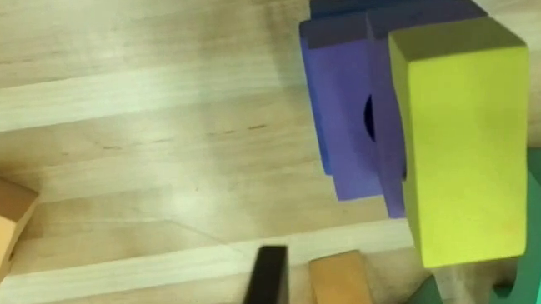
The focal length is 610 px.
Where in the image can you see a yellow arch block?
(469,151)

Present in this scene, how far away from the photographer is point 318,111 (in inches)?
10.44

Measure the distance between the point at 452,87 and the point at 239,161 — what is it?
223 mm

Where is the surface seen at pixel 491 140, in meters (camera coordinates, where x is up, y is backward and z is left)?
(0.004, -0.199, -0.074)

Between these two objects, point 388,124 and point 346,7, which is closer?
point 388,124

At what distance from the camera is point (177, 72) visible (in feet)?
1.23

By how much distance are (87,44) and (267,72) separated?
0.335 ft

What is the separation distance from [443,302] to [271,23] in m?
0.22

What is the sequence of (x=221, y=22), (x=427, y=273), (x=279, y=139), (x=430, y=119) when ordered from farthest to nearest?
(x=427, y=273) → (x=279, y=139) → (x=221, y=22) → (x=430, y=119)

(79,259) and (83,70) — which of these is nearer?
(83,70)

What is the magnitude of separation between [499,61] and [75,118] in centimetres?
27.8

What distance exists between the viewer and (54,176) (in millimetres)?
408

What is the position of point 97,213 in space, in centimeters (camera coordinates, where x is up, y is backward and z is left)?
(-4.2, -41.9, 11.3)

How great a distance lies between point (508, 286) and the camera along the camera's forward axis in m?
0.43

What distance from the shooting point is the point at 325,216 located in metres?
0.41

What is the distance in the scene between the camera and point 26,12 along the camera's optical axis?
1.193 feet

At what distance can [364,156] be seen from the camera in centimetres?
26.7

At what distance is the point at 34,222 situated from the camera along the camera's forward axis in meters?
0.42
